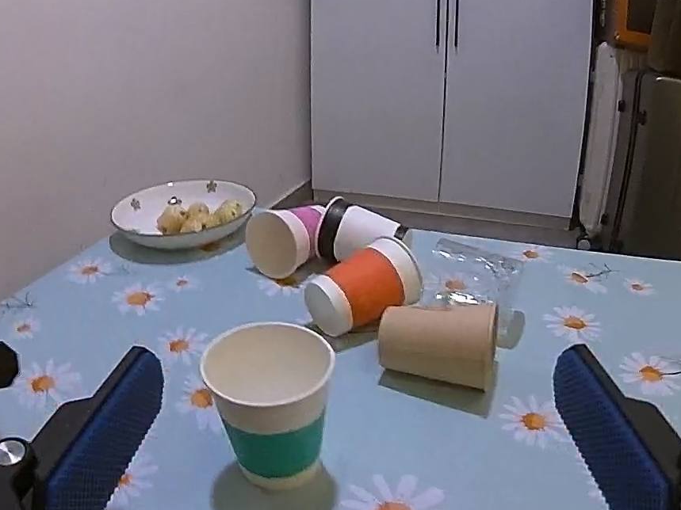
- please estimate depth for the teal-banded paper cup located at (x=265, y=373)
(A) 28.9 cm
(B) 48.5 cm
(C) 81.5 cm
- (A)
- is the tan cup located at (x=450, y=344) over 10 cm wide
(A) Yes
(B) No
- (B)
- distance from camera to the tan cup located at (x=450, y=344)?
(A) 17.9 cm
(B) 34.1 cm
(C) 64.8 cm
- (B)
